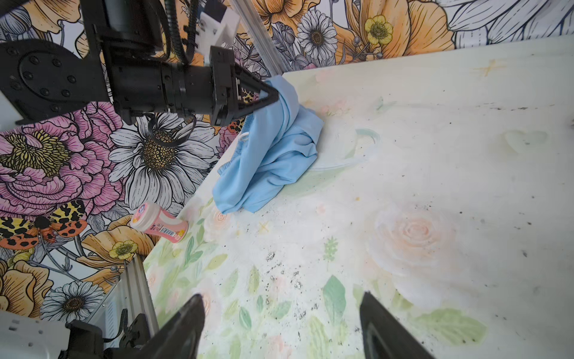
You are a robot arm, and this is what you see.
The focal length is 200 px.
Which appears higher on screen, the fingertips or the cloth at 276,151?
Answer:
the cloth at 276,151
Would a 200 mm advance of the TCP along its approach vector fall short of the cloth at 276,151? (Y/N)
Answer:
Y
